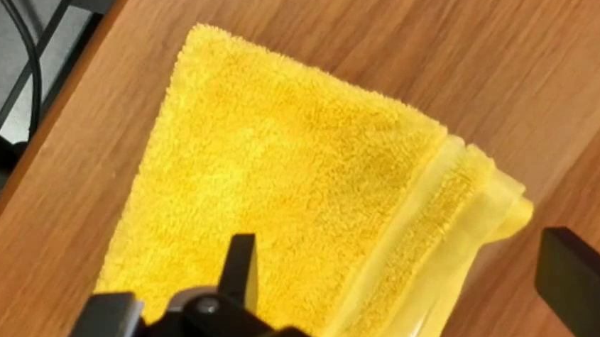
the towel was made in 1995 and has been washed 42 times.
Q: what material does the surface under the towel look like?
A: wood
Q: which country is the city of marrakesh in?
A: morocco
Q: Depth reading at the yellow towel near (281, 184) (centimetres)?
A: I'd estimate 25.3 centimeters.
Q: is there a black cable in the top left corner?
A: yes, there's a black cable there.
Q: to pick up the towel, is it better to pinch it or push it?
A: pinch
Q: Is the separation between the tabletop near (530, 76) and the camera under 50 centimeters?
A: yes
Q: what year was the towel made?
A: the towel was made in 1995.
